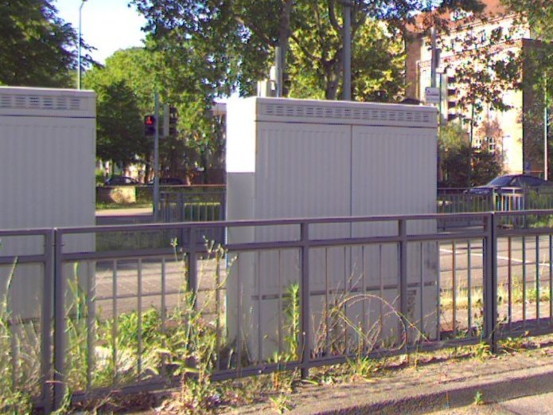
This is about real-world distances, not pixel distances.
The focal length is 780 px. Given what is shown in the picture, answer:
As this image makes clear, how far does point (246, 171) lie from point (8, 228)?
4.73ft

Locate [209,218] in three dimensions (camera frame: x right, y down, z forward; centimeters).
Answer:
(-36, 6, 450)

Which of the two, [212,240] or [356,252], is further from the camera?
[356,252]

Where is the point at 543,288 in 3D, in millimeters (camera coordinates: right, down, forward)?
(2653, 784, 7609)

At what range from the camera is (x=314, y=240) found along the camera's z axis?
4.80 m

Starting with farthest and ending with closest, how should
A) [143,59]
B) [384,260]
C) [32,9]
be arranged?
[143,59] > [32,9] > [384,260]

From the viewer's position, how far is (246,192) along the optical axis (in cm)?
490

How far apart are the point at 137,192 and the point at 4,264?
36080mm

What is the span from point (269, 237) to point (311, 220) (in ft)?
1.14

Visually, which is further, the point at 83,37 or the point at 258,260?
the point at 83,37

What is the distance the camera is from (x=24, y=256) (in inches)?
161

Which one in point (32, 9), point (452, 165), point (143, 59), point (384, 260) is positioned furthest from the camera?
point (143, 59)

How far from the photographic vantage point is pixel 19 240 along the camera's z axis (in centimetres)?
442

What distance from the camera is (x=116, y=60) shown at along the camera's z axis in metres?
80.1

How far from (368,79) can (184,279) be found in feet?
115

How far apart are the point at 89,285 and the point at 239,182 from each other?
462 cm

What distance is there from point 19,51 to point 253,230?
1500 inches

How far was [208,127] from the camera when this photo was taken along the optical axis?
6385 centimetres

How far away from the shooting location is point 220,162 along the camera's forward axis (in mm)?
5399

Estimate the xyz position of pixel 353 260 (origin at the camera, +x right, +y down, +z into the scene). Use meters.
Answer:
(0.51, 0.33, 5.10)

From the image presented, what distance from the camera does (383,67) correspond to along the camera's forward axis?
43.3 metres

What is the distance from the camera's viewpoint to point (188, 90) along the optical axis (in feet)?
225

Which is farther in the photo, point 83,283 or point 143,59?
point 143,59
